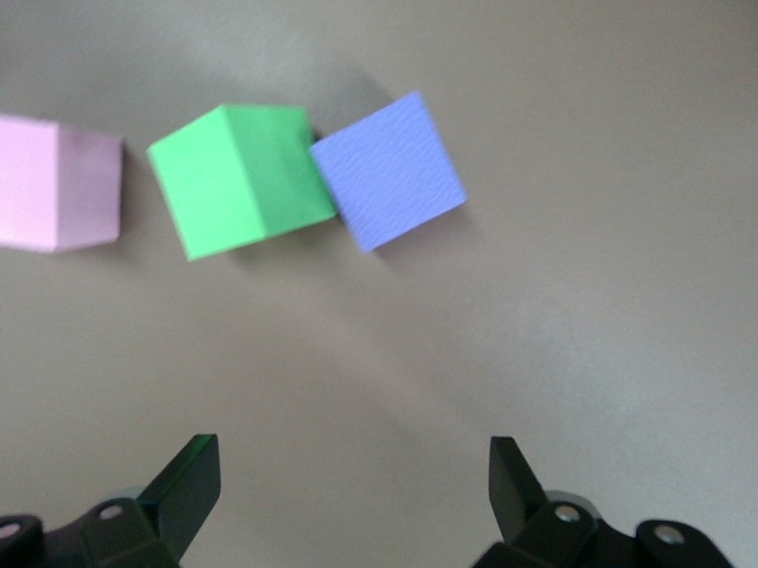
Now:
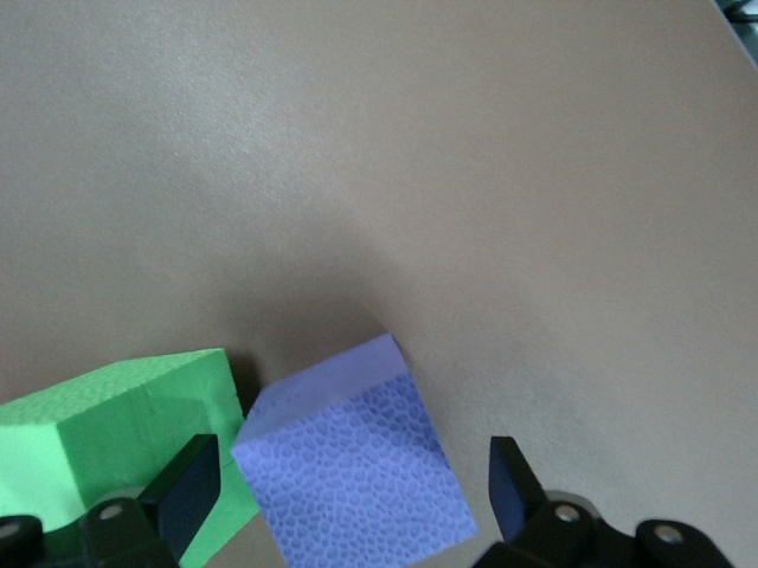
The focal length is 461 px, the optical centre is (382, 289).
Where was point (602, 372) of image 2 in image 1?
[567, 137]
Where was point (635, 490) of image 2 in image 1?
[597, 230]
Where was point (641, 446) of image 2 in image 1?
[600, 195]
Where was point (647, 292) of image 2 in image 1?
[599, 73]
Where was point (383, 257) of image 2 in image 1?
[400, 55]
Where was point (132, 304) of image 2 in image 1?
[231, 100]
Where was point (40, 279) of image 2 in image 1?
[172, 85]
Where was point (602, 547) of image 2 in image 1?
on the gripper
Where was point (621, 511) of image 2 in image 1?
[586, 247]
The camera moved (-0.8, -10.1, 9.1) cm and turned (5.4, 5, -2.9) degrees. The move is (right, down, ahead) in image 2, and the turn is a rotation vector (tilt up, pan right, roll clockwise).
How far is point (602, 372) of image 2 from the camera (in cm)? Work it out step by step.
Match in image 1: (567, 137)
Lens distortion: small
Corrected for the turn = (567, 137) rotated by (-5.4, -5, 2.9) degrees = (524, 196)
Disparity in y = 196 − 372 = -176 px
Pixels from centre = 196 − 289 = -93 px
Depth = (focal length × move down − pixels from centre × move ahead) / disparity = (461 × (-10.1) − (-93) × 9.1) / (-176) = (-4656.1 − (-846.3)) / (-176) = -3809.8 / (-176) = 21.6 cm
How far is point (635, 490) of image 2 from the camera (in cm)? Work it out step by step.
Match in image 1: (597, 230)
Lens distortion: small
Corrected for the turn = (597, 230) rotated by (-5.4, -5, 2.9) degrees = (550, 285)
Disparity in y = 285 − 490 = -205 px
Pixels from centre = 285 − 289 = -4 px
Depth = (focal length × move down − pixels from centre × move ahead) / disparity = (461 × (-10.1) − (-4) × 9.1) / (-205) = (-4656.1 − (-36.4)) / (-205) = -4619.7 / (-205) = 22.5 cm
